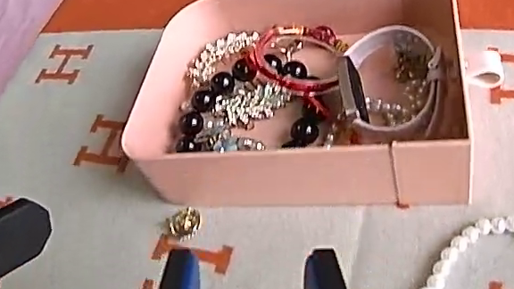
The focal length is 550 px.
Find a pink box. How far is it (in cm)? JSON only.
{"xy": [399, 170], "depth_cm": 23.8}
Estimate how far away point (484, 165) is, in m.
0.256
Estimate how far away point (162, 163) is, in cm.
26.8
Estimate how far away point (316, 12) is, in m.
0.334
